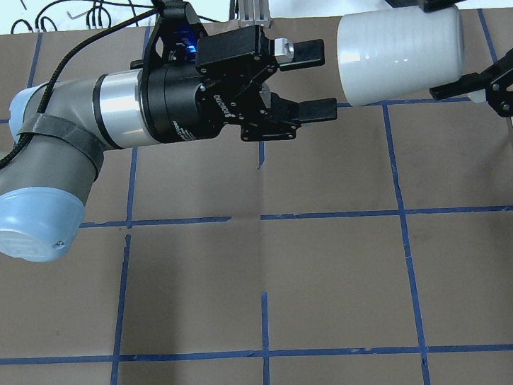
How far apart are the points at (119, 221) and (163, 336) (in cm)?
23.1
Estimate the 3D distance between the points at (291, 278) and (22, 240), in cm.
49.1
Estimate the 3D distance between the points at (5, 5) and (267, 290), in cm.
102.2
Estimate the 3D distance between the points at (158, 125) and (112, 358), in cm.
47.3
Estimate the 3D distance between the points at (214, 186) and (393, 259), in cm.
34.3
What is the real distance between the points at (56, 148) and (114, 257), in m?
0.442
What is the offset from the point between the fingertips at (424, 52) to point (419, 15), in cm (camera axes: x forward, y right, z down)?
-2.0, -1.1, -1.9
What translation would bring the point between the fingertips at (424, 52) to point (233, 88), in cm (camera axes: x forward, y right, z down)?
6.4, -14.8, 1.0
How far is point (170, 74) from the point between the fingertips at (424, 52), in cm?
22.1
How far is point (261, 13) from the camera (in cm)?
103.2
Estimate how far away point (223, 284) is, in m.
0.835
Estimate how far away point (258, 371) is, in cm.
77.3
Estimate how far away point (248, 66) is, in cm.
42.8
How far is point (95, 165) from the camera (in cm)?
48.5
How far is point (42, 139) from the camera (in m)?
0.452
